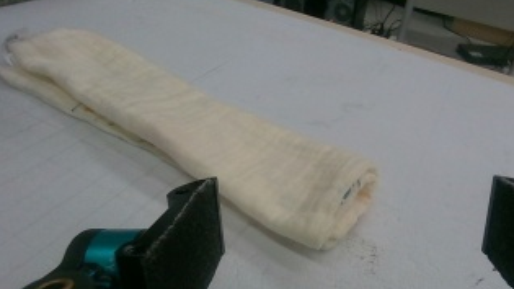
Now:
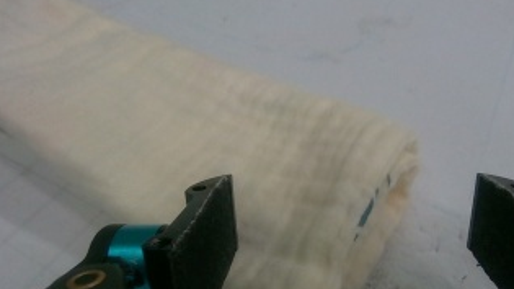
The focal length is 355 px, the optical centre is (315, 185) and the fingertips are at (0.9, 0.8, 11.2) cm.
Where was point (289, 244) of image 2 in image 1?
[307, 205]
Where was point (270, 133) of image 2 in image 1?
[296, 159]
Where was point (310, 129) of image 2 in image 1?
[319, 158]
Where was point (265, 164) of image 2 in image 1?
[293, 173]
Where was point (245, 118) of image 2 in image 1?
[280, 152]
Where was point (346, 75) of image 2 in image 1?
[335, 134]
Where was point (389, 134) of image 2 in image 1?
[360, 161]
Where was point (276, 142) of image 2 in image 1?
[300, 164]
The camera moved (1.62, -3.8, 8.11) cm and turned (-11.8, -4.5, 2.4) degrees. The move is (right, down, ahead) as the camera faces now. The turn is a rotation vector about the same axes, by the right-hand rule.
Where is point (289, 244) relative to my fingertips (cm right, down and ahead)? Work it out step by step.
Match in image 1: (307, 205)
Lens distortion: small
With the camera's turn undone = (307, 205) rotated by (11.8, 4.5, -2.4) degrees = (334, 131)
Parallax in y = 131 − 244 = -113 px
Pixels from centre = 131 − 185 = -54 px
Depth = (focal length × move down − pixels from centre × move ahead) ÷ parallax = (355 × (-3.8) − (-54) × 8.11) ÷ (-113) = (-1349 − (-437.94)) ÷ (-113) = -911.06 ÷ (-113) = 8.1 cm
Right of the camera = (x − centre x) × depth ÷ focal length = (289 − 315) × 8.1 ÷ 355 = -0.6 cm
Down from the camera = (y − centre y) × depth ÷ focal length = (244 − 185) × 8.1 ÷ 355 = 1.3 cm
From the fingertips = (right, down, depth) − fingertips = (-0.6, 1.3, 8.1) − (0.9, 0.8, 11.2) = (-1.5, 0.5, -3.1) cm
Between the fingers? maybe
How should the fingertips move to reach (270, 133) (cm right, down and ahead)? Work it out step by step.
Match in image 1: (296, 159)
Lens distortion: small
With the camera's turn undone = (296, 159) rotated by (11.8, 4.5, -2.4) degrees = (321, 84)
Parallax in x = 321 − 270 = 51 px
Pixels from centre = 321 − 315 = 6 px
Depth = (focal length × move right − pixels from centre × move ahead) ÷ parallax = (355 × 1.62 − 6 × 8.11) ÷ 51 = (575.1 − 48.66) ÷ 51 = 526.44 ÷ 51 = 10.3 cm
Right of the camera = (x − centre x) × depth ÷ focal length = (270 − 315) × 10.3 ÷ 355 = -1.3 cm
Down from the camera = (y − centre y) × depth ÷ focal length = (133 − 185) × 10.3 ÷ 355 = -1.5 cm
From the fingertips = (right, down, depth) − fingertips = (-1.3, -1.5, 10.3) − (0.9, 0.8, 11.2) = (-2.2, -2.3, -0.9) cm
Between the fingers? no
